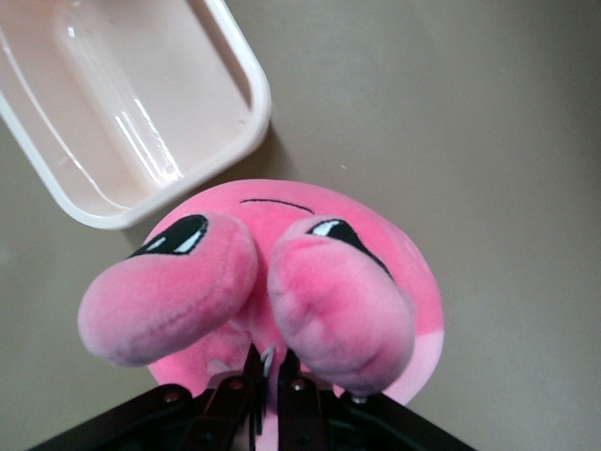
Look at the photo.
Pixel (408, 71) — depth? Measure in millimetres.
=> Pixel (408, 71) sits about 443 mm away.
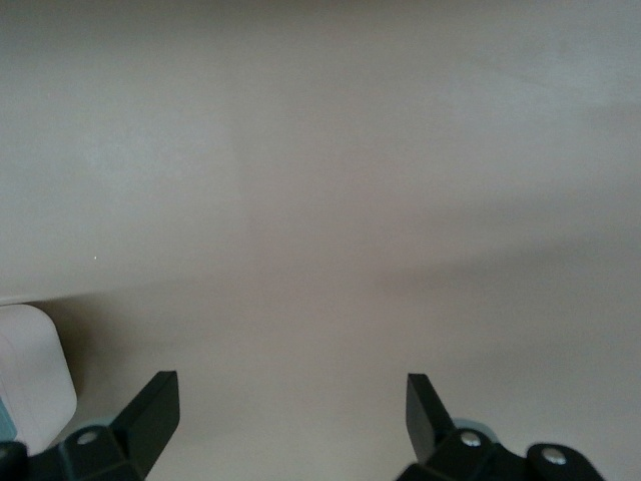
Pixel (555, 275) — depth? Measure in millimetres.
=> Pixel (555, 275) sits about 542 mm away.
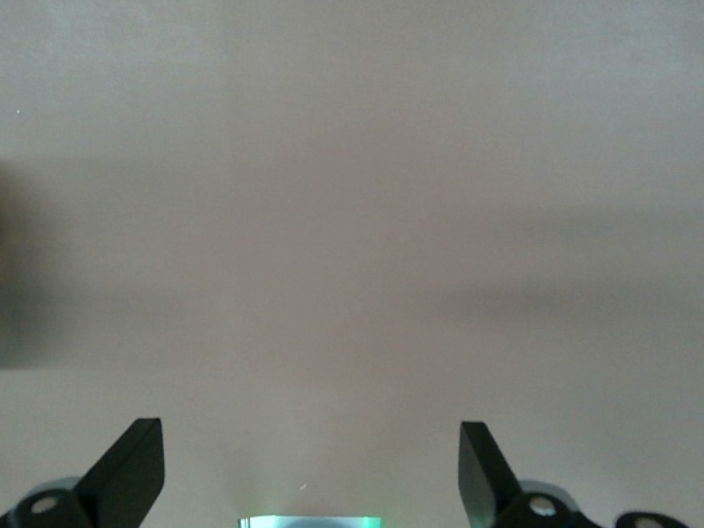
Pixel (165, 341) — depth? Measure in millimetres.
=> Pixel (165, 341) sits about 607 mm away.
